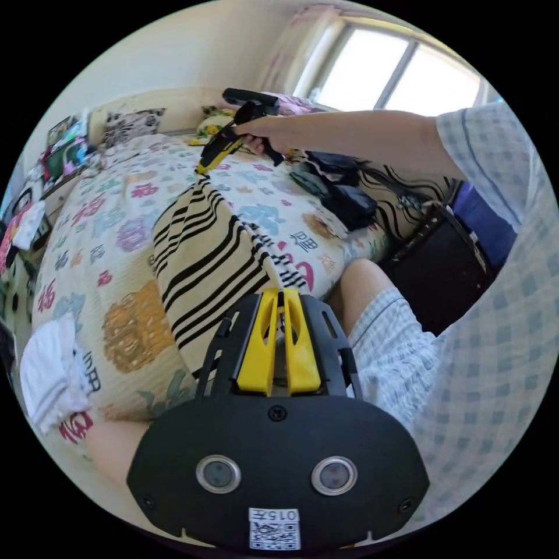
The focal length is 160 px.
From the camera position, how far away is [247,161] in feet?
2.655

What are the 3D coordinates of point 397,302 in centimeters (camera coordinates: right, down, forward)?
(26.1, 3.9, 31.0)

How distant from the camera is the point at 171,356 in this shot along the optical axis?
23.9 cm

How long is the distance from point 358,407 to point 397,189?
3.505ft

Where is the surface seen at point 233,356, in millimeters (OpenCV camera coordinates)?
(-22, 33, 70)

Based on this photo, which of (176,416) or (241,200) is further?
(241,200)

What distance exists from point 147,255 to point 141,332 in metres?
0.197

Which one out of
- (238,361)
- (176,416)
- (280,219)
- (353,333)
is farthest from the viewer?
(280,219)

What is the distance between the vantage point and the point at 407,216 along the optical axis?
26.86 inches

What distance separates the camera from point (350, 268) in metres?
0.490

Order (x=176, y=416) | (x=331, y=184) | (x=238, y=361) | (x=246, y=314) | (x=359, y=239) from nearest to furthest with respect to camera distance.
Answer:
(x=176, y=416), (x=238, y=361), (x=246, y=314), (x=359, y=239), (x=331, y=184)

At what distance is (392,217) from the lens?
731 millimetres

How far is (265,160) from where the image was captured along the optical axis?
2.977 ft

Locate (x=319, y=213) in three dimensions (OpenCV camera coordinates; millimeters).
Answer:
(149, -276, 584)

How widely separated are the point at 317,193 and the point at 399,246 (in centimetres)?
54.4

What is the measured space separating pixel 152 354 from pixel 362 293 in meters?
0.481

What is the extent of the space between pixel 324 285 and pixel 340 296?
0.252 ft

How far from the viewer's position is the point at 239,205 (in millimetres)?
514

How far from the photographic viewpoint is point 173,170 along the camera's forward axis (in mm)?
565

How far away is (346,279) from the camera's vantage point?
477mm

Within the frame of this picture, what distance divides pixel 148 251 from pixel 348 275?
0.569m

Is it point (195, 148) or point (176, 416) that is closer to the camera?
point (176, 416)

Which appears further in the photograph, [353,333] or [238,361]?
[353,333]
